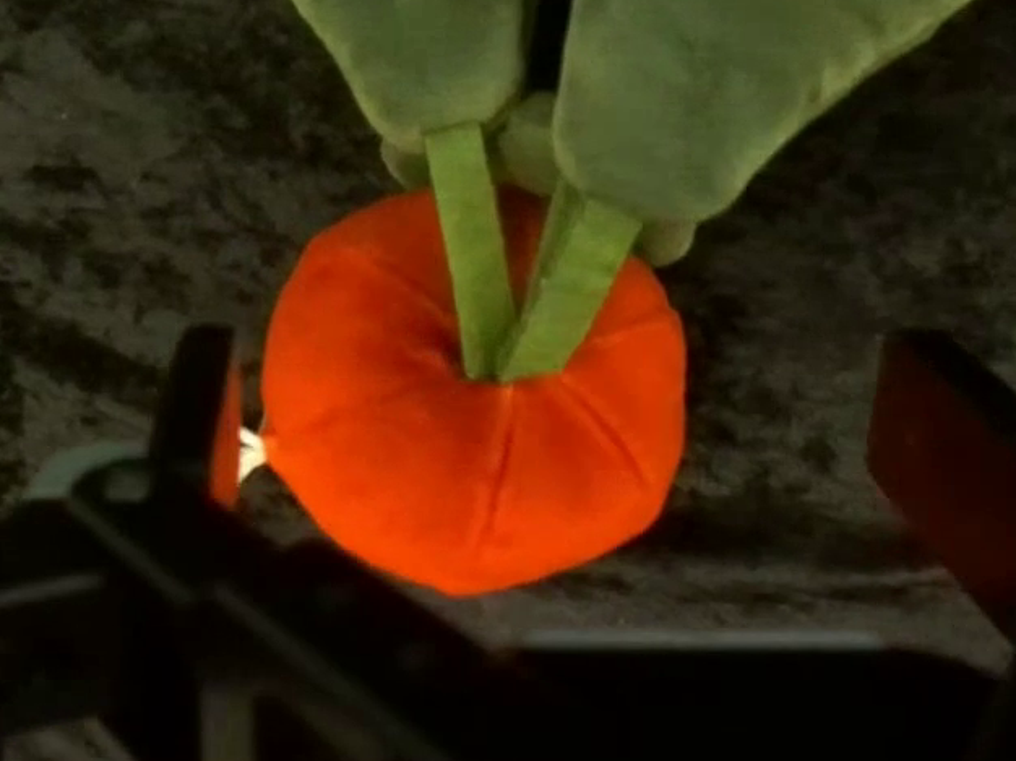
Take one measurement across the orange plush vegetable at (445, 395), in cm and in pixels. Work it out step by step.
True span ≈ 7.4 cm
Edges: (266, 337), (675, 470)
Span in the image = √((675 - 266)² + (470 - 337)²) = 430 px
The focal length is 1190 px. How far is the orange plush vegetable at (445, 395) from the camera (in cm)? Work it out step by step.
Distance from the camera = focal length · true span / span in the image = 1190 · 7.4 / 430 = 20.5 cm
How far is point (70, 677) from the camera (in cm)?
11.4
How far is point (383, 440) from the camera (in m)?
0.198
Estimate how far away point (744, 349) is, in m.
0.254
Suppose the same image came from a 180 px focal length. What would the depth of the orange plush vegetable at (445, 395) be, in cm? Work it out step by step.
Distance from the camera = focal length · true span / span in the image = 180 · 7.4 / 430 = 3.1 cm
